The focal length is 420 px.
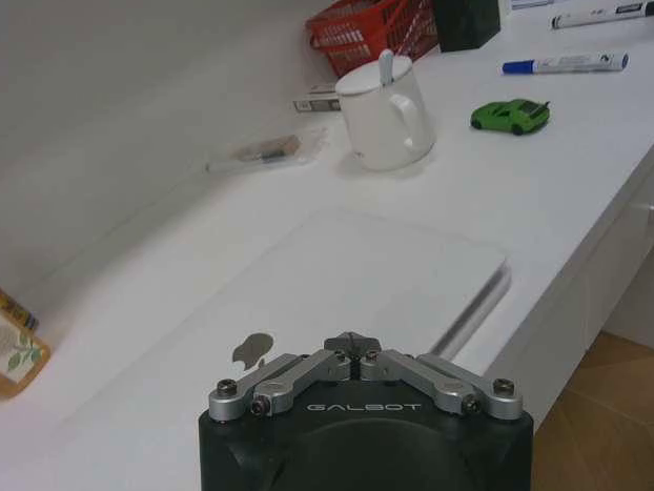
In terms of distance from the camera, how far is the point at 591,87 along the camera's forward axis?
1.414 feet

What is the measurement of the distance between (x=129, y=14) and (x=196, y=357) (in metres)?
0.51

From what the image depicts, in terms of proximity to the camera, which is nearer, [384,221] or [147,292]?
[384,221]

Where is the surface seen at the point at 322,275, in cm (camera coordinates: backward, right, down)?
(-33.4, -0.4, 2.5)

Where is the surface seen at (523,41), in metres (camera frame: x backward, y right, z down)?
(-0.600, 0.286, -0.298)

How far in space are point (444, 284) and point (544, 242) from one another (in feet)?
0.27

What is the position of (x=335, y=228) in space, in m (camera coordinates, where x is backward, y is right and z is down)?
(-0.378, 0.008, -0.015)

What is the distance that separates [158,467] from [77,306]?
0.954 feet

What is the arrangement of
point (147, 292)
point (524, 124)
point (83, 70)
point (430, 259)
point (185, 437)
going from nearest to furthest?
point (185, 437) → point (430, 259) → point (524, 124) → point (147, 292) → point (83, 70)

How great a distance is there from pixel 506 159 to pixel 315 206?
194 mm

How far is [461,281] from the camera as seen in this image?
0.913 ft

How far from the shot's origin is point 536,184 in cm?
34.5

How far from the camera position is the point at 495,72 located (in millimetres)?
550

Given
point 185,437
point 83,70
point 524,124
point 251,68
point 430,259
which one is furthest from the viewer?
point 251,68

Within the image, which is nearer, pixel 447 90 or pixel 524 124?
pixel 524 124

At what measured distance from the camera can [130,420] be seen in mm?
289

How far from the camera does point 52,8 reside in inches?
20.47

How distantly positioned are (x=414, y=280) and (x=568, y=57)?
1.215 ft

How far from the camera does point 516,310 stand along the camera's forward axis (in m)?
0.26

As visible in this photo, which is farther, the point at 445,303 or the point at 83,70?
the point at 83,70

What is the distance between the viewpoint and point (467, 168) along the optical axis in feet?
1.31

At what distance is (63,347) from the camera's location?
1.353 feet

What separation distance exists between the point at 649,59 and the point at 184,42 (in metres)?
0.60
